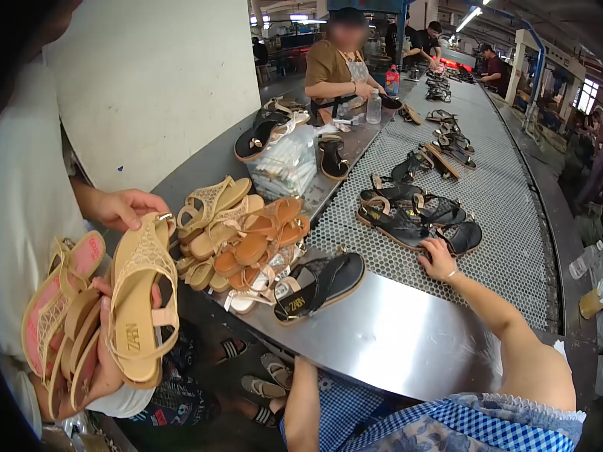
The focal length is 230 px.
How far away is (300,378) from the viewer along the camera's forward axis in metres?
0.41

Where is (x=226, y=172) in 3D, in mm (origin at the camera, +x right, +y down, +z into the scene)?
(-210, -148, 603)

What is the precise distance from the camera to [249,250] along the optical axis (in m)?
0.47

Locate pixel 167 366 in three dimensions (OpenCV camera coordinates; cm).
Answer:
(-34.0, 33.1, 41.6)

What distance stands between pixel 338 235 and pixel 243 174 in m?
0.33

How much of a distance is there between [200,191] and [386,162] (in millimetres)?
673

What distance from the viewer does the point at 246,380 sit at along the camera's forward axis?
0.95 m

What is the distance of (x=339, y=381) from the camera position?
478mm

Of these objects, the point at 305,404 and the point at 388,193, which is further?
the point at 388,193

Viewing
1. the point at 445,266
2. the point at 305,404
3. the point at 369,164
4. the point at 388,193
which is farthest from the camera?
the point at 369,164

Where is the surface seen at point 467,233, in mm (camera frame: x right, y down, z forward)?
(453, 16, 515)

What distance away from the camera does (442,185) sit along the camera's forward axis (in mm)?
713

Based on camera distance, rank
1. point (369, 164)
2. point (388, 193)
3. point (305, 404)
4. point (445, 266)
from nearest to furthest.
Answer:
1. point (305, 404)
2. point (445, 266)
3. point (388, 193)
4. point (369, 164)

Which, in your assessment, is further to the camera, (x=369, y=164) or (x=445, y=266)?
(x=369, y=164)

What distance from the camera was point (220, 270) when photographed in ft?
1.56

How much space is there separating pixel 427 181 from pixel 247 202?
0.61 m

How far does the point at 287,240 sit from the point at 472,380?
523 mm

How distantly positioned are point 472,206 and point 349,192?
44.1 cm

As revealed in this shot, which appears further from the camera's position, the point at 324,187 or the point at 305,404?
the point at 324,187

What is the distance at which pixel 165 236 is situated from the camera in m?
0.28

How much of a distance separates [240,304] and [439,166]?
2.678 feet

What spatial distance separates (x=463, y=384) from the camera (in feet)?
0.97

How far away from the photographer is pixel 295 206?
0.56 m
